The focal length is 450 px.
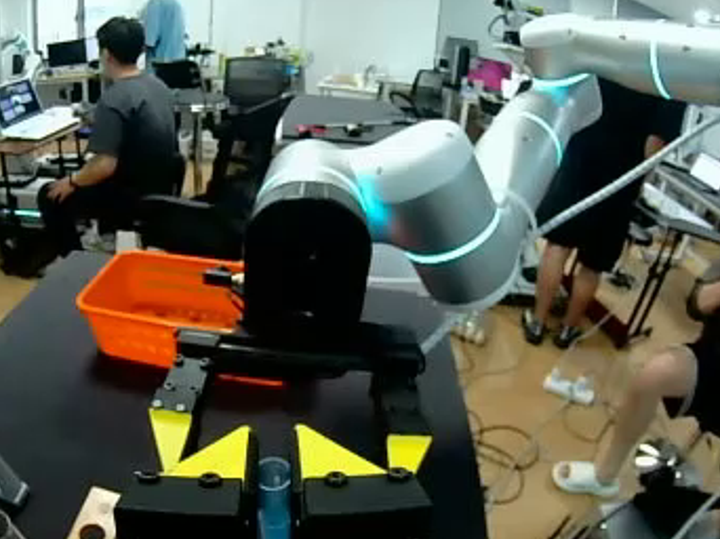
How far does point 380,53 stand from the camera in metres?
4.792

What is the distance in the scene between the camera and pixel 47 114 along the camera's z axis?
71.51 inches

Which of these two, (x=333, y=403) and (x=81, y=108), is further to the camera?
(x=81, y=108)

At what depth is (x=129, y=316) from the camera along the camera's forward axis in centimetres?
47.5

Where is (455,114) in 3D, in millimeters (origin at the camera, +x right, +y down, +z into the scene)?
(1121, -1699, 4734)

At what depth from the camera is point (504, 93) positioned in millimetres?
4787

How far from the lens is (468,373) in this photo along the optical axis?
1784 millimetres

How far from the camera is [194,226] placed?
132.5cm

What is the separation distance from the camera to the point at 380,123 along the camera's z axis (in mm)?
2088

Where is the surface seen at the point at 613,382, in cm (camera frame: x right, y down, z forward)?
(124.0, 52.4, 185.3)

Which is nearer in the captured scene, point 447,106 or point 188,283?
point 188,283

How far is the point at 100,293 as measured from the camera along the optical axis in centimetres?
52.6

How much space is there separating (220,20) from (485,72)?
3158 mm

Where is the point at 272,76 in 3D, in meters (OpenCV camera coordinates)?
(-0.592, -1.407, 3.003)

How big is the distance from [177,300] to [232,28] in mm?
4842

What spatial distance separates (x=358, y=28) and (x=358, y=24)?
51 mm

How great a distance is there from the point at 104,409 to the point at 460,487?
1.380 feet

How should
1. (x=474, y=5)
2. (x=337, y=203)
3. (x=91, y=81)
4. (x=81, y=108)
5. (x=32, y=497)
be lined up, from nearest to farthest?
(x=337, y=203) → (x=32, y=497) → (x=81, y=108) → (x=91, y=81) → (x=474, y=5)

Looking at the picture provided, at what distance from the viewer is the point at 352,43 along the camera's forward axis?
4697mm

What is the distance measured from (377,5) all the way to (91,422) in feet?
17.082

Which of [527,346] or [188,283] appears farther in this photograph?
[527,346]

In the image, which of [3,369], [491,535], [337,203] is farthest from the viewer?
[491,535]

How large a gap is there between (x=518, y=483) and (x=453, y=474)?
1.093 metres
